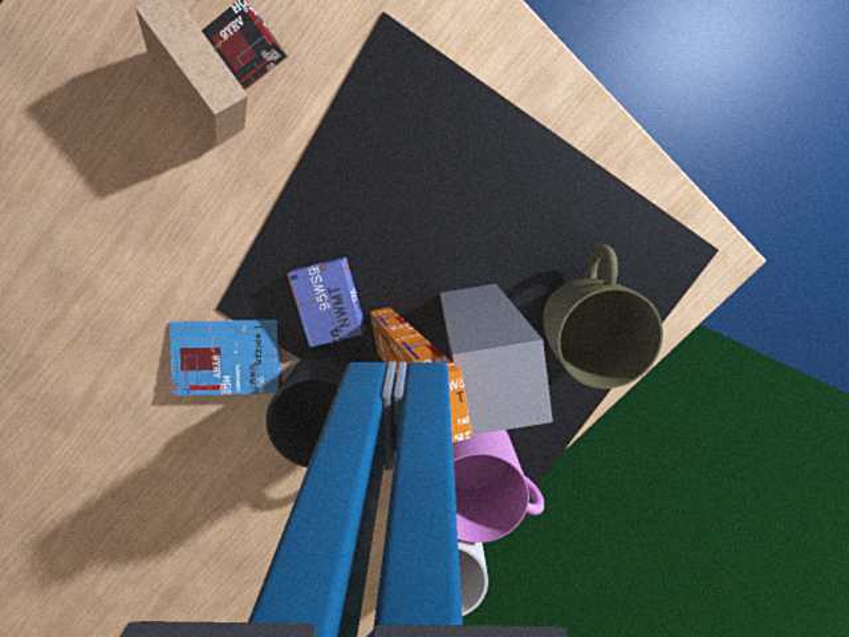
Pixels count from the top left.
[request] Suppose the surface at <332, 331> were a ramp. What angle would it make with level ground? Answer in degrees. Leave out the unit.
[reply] 0
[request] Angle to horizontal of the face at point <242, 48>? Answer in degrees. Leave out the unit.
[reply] 0
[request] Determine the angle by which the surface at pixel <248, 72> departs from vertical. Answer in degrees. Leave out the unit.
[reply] 1
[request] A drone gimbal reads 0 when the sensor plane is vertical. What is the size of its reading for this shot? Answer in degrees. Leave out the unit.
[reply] 76
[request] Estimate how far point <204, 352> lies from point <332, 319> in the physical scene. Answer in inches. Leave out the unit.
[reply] 5.6
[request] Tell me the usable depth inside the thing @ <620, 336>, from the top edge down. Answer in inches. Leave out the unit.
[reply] 3.1
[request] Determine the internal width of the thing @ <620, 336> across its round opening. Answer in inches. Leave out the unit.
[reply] 3.4
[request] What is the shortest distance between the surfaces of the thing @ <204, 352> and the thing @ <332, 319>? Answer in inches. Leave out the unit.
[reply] 1.2
